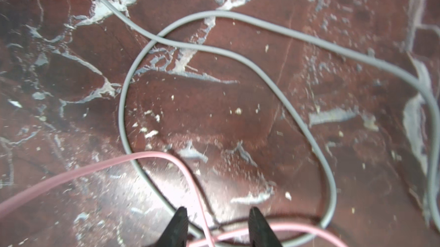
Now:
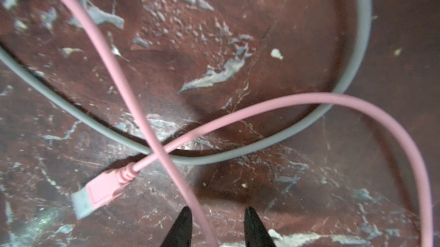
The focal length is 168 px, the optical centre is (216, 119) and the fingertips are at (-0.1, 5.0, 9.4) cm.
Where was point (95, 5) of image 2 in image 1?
[195, 148]
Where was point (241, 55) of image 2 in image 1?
[268, 191]
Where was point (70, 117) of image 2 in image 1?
[154, 200]
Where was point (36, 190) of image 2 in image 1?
[104, 244]
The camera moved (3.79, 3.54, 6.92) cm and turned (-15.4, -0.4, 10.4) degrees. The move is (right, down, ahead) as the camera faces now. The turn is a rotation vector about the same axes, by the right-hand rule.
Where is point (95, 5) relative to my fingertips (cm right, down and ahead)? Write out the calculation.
Match in image 1: (195, 148)
Lens distortion: small
Without the rotation = (195, 148) rotated by (15.4, 0.4, -10.4) degrees = (198, 106)
Shift in x = 198 − 95 = 103 px
Pixels from centre = 198 − 216 = -18 px
Depth = (focal length × move right − pixels from centre × move ahead) ÷ shift = (168 × 3.79 − (-18) × 6.92) ÷ 103 = (636.72 − (-124.56)) ÷ 103 = 761.28 ÷ 103 = 7.4 cm
Right of the camera ≈ -5.4 cm
Down from the camera ≈ -4.7 cm
From the fingertips = (right, down, depth) − fingertips = (-5.4, -4.7, 7.4) − (-0.1, 5.0, 9.4) = (-5.3, -9.7, -2.0) cm
Between the fingers? no
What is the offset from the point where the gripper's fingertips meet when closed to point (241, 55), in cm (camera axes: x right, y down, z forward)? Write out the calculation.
Match in image 1: (268, 191)
Lens distortion: small, but non-square pixels can throw off triangulation
Depth by eye ≈ 7.6 cm
Right of the camera ≈ 1.1 cm
Down from the camera ≈ -2.7 cm
From the fingertips = (right, down, depth) − fingertips = (1.1, -2.7, 7.6) − (-0.1, 5.0, 9.4) = (1.2, -7.7, -1.8) cm
Between the fingers? no
